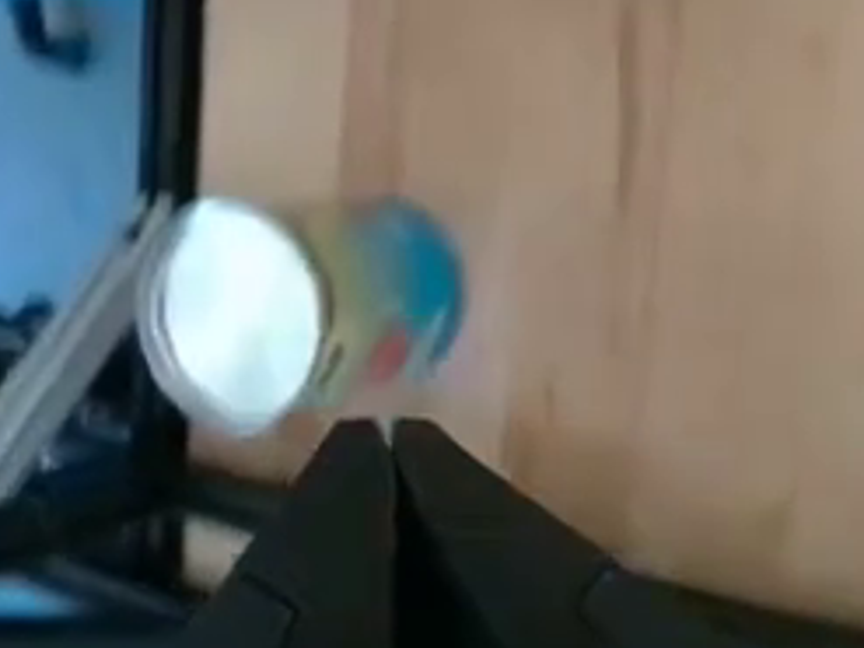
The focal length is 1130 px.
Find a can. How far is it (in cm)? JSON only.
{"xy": [299, 299], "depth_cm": 32.6}
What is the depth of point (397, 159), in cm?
41.5
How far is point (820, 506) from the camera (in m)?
0.34
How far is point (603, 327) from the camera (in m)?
0.38
